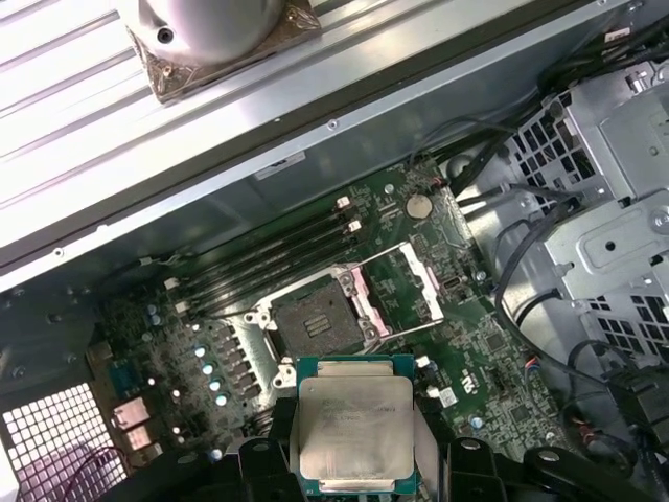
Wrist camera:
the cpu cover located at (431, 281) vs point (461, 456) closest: Point (461, 456).
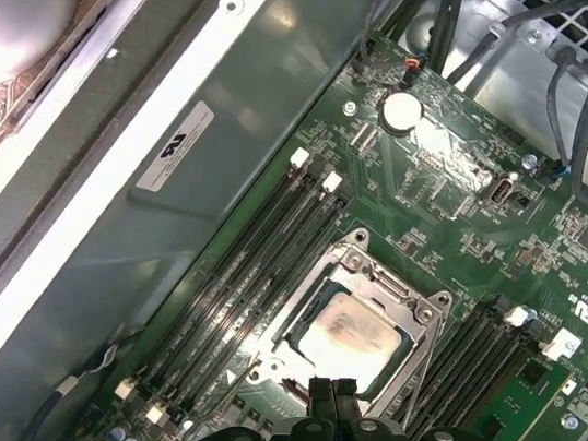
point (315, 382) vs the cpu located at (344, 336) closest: Point (315, 382).
